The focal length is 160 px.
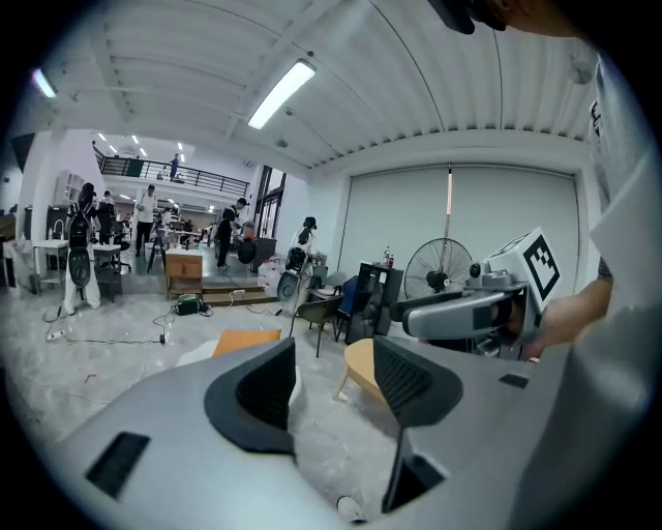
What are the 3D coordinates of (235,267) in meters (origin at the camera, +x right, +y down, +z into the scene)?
(-2.371, 0.112, 3.538)

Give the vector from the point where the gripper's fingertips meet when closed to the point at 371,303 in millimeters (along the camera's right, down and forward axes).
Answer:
(419, 373, 1468)

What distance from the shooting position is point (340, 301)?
1.63 m

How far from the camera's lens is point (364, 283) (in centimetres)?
165.3

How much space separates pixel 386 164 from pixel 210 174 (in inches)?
263.82

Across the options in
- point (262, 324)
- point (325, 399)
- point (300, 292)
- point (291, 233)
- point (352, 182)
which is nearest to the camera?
point (325, 399)

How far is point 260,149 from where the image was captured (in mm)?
2360

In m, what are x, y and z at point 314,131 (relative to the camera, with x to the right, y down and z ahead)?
(-0.233, -1.920, 1.891)

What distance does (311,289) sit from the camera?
2444 millimetres

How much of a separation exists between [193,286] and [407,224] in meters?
3.36

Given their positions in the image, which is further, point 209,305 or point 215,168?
point 215,168

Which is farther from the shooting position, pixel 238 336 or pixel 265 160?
pixel 265 160

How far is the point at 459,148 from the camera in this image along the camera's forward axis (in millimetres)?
1269

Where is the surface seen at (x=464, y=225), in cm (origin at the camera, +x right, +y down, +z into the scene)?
(156.2, -44.3, 147.2)

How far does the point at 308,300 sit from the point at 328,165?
255.5 cm

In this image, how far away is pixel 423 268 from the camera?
4.454 feet

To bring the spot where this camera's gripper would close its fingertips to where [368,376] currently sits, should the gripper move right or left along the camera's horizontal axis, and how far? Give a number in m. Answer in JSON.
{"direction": "right", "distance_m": 0.212}

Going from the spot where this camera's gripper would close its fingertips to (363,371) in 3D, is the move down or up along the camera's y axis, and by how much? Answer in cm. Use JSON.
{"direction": "down", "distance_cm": 60.3}

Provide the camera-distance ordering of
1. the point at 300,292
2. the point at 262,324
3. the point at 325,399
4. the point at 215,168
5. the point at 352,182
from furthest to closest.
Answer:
the point at 215,168, the point at 352,182, the point at 300,292, the point at 262,324, the point at 325,399

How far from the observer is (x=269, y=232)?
5.17 meters

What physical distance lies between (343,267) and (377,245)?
2.442 ft

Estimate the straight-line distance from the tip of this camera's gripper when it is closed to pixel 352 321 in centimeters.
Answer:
175.5

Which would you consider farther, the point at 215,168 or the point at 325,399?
the point at 215,168

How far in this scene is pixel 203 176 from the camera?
4.75m

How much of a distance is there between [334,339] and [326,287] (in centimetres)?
95.1

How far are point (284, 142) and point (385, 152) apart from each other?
141.2 cm

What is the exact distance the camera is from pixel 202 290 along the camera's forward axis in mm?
2073
